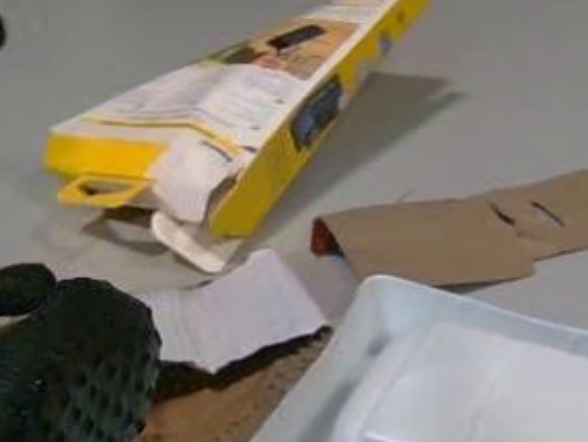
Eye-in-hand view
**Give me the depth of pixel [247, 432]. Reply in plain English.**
The distance from the camera to pixel [247, 432] is 23.6 cm.

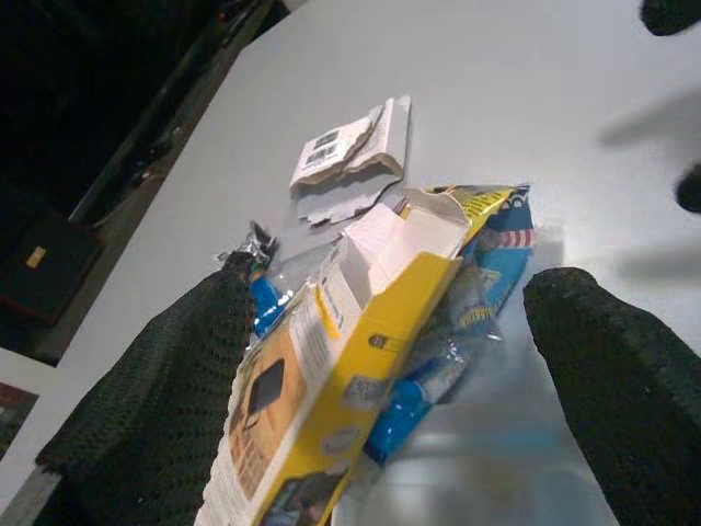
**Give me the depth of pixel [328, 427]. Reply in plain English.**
The distance from the camera to pixel [328, 427] is 14.2 cm.

